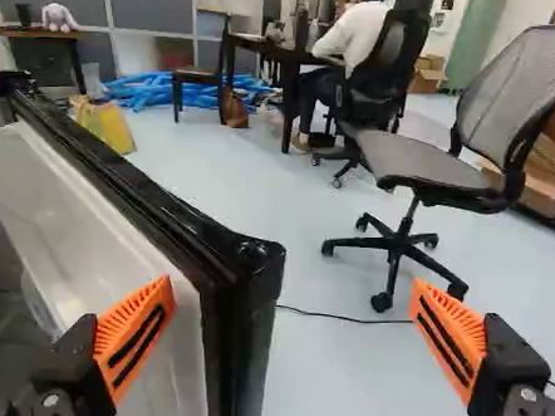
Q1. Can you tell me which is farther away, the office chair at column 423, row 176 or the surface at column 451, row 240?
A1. the surface at column 451, row 240

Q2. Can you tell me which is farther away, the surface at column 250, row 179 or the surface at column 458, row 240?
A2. the surface at column 250, row 179

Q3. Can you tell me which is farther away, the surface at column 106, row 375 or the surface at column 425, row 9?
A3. the surface at column 425, row 9

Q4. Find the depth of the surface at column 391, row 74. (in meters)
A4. 1.82 m

